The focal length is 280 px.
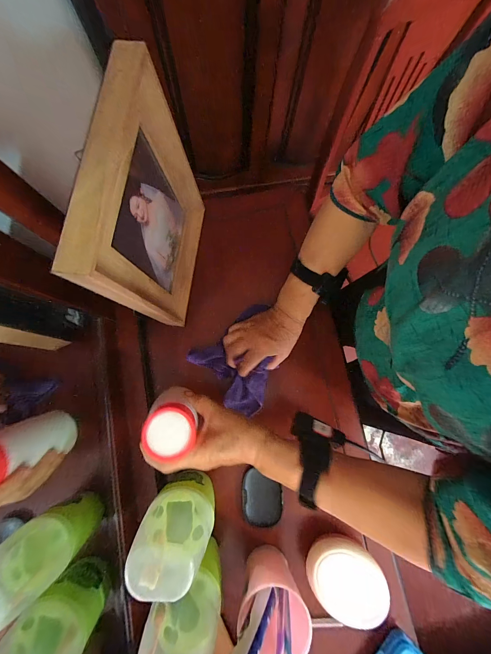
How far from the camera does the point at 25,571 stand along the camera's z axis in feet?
1.138

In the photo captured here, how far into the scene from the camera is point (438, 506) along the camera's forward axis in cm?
26.7

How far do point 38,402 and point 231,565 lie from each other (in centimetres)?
42.8

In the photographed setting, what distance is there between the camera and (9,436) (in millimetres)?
361

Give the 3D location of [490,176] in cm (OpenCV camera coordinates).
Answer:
(17.2, -10.6, 19.0)

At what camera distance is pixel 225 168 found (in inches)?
37.34

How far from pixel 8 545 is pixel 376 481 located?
0.452 meters

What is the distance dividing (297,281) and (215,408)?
223mm

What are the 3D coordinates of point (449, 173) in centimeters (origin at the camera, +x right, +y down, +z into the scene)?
(17.7, -13.4, 23.4)

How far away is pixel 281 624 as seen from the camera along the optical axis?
0.402 m

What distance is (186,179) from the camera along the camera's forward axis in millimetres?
450

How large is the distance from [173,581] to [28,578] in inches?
7.49

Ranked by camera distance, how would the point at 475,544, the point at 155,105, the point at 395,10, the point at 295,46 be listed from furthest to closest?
the point at 295,46 > the point at 395,10 > the point at 155,105 > the point at 475,544

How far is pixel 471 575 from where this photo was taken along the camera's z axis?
0.245m

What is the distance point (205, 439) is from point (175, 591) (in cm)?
14.1

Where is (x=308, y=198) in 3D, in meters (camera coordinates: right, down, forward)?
(0.187, -0.387, 0.806)

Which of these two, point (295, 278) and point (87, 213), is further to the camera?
point (295, 278)

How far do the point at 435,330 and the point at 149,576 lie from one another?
1.211 feet

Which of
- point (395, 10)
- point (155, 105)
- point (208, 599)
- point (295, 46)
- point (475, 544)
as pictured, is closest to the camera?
point (475, 544)

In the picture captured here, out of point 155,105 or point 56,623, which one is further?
point 56,623

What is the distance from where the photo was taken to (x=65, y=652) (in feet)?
1.117

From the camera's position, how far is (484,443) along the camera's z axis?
0.224m

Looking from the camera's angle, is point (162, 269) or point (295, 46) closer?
point (162, 269)
